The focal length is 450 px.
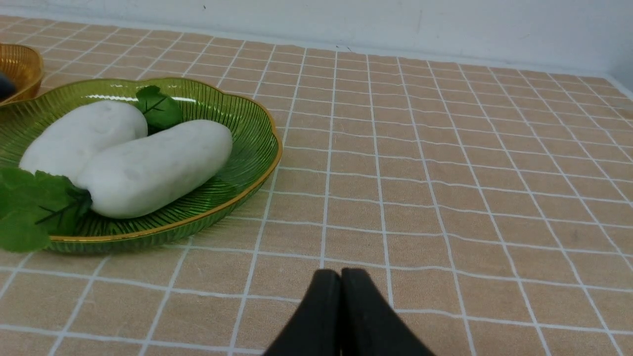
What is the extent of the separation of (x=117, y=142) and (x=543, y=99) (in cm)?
55.6

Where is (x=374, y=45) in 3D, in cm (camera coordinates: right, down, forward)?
(8.0, -23.5, 74.9)

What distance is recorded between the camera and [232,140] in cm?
43.0

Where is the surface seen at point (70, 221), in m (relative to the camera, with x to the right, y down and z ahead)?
(-0.166, 0.023, 0.294)

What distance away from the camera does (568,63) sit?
0.749 meters

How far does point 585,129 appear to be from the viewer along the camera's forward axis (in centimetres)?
56.6

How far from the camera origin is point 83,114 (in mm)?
366

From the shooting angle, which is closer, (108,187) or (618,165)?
(108,187)

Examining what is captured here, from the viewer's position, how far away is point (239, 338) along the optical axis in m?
0.268

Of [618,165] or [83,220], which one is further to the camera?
[618,165]

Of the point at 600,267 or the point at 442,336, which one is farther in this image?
the point at 600,267

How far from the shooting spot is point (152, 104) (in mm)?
411

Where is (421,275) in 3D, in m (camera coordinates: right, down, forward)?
(0.069, 0.065, 0.327)

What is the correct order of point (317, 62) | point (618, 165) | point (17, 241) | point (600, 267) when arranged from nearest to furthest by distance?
point (17, 241) → point (600, 267) → point (618, 165) → point (317, 62)

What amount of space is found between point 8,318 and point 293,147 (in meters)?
0.276

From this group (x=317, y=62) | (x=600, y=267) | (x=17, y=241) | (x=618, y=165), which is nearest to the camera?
(x=17, y=241)

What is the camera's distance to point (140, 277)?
0.979 feet

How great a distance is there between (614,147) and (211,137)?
1.528ft

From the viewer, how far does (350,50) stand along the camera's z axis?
73.8 cm

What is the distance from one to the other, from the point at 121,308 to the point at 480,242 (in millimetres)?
267

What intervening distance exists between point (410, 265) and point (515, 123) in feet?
1.036

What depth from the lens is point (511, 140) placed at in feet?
1.712

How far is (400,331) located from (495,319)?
247 millimetres
